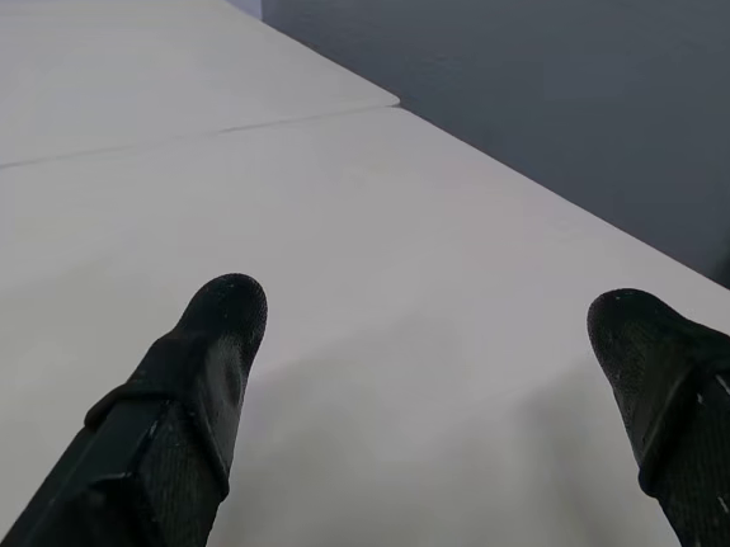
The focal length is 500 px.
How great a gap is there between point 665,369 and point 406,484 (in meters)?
0.07

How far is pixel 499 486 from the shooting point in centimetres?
11.7

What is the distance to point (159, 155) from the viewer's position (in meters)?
0.27

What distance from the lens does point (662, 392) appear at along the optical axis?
0.07 m

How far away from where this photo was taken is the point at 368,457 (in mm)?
121

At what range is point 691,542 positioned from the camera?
6.9cm

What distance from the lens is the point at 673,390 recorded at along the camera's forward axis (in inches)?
2.79

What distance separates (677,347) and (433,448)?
2.71 inches

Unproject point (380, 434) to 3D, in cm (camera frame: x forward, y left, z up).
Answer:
(12.7, -0.4, -4.1)

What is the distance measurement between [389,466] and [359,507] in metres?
0.01

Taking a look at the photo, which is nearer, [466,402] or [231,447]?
[231,447]

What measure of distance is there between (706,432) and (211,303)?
0.08 meters

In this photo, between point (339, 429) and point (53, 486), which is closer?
point (53, 486)

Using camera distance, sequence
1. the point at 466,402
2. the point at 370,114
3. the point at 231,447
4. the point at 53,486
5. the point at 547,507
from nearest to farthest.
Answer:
the point at 53,486, the point at 231,447, the point at 547,507, the point at 466,402, the point at 370,114

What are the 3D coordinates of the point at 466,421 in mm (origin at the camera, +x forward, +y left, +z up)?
(131, -27, -39)

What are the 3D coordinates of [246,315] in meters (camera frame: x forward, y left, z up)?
(0.094, 0.022, -0.008)

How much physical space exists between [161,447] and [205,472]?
1.4 cm

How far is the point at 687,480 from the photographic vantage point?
0.07 metres

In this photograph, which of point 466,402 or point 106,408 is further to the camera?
point 466,402

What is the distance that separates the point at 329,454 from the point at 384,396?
0.077 feet

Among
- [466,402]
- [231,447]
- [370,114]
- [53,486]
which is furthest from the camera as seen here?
[370,114]

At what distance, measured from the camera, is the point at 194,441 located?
2.72 inches

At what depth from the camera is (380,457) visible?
4.79 inches
